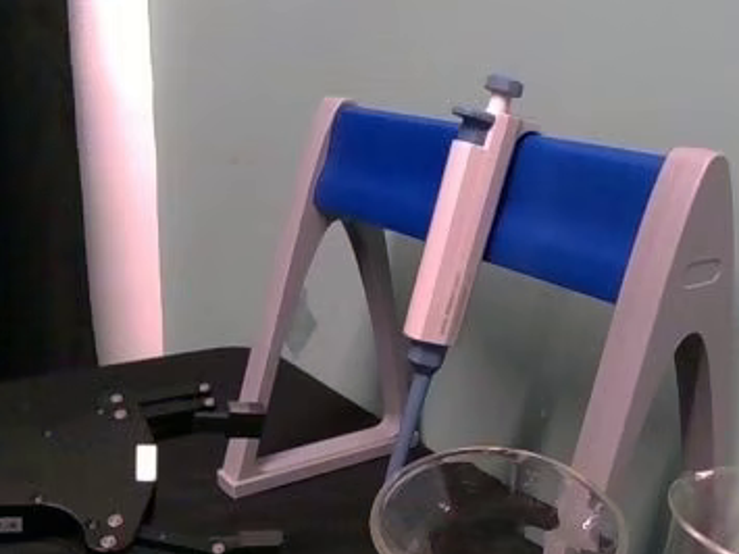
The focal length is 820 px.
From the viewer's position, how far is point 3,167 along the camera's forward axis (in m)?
0.987

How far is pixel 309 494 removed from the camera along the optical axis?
0.582 m

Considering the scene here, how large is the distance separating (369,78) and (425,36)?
0.254ft

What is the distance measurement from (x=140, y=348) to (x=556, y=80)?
0.773 meters

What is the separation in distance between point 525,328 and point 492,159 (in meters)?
0.190

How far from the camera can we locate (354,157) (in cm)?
52.7

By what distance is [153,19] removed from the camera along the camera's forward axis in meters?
1.042

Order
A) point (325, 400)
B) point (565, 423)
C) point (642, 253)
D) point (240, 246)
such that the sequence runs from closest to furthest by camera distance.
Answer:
point (642, 253)
point (565, 423)
point (325, 400)
point (240, 246)

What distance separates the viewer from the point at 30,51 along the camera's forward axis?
968 millimetres

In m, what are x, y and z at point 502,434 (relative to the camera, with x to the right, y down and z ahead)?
(0.099, 0.116, 0.593)

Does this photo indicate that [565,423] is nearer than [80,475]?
No

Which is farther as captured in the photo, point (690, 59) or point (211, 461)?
point (211, 461)

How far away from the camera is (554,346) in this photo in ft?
1.778

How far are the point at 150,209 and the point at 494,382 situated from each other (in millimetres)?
630

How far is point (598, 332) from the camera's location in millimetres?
511

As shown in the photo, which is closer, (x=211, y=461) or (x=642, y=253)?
(x=642, y=253)

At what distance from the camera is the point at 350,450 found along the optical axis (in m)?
0.630

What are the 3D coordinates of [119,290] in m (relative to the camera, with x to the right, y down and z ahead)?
(-0.317, 0.019, 1.089)

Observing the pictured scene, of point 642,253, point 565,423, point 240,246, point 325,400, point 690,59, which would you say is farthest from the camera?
point 240,246

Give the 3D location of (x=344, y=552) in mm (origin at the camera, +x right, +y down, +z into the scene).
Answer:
(-16, 176, 514)

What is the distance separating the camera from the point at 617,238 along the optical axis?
36.2 cm

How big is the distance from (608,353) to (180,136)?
0.781 metres

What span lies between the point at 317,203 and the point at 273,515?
21.2 cm
